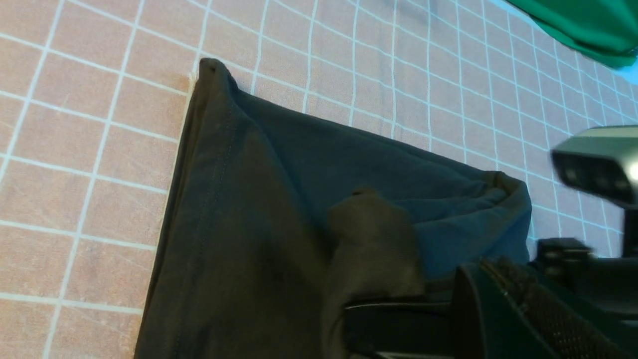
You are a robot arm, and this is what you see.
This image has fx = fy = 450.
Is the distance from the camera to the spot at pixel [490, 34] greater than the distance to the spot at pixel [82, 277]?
yes
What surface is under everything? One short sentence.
It is a tiled surface with pale grout lines.
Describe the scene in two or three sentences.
A piece of dark cloth lies on a tiled surface, with part of it folded or bunched up. Black gripper parts reach in from the lower right, blurred in places. Something green is partly visible in the top right corner.
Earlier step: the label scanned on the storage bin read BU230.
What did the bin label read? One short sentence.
The bin label read BU230.
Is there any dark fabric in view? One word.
Yes
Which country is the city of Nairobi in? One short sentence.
Nairobi is in Kenya.
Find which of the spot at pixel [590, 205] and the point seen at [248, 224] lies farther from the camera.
the spot at pixel [590, 205]
